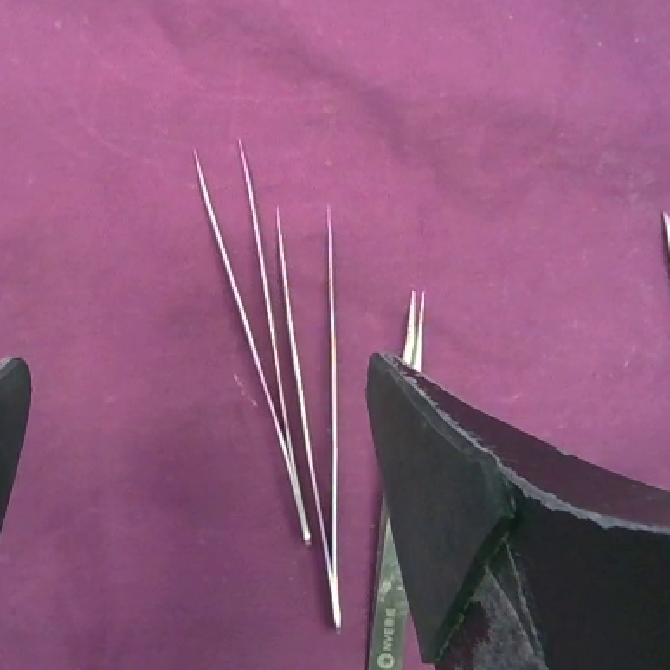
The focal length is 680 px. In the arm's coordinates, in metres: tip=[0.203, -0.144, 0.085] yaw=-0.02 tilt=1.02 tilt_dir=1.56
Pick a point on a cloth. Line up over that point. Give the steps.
Cloth: pixel (496, 47)
Going straight down, the gripper lands at: (210, 374)
Gap right in the image ≈ 0.100 m
Gap up in the image ≈ 0.112 m
Image right, in the arm's axes = (cos(yaw), sin(yaw)) = (cos(-0.02), sin(-0.02)) = (1.000, -0.020)
Image up, in the arm's axes = (-sin(yaw), cos(yaw)) = (0.020, 1.000)
Move = gap right * image right + gap up * image up = 0.100 * (1.000, -0.020) + 0.112 * (0.020, 1.000) = (0.102, 0.110) m
Goal = tip + move = (0.203, -0.144) + (0.102, 0.110) = (0.305, -0.034) m
Distance to move = sqrt(0.102^2 + 0.110^2) = 0.150 m
Lined up to begin with (within 0.02 m)? 0.150 >= 0.02, so no
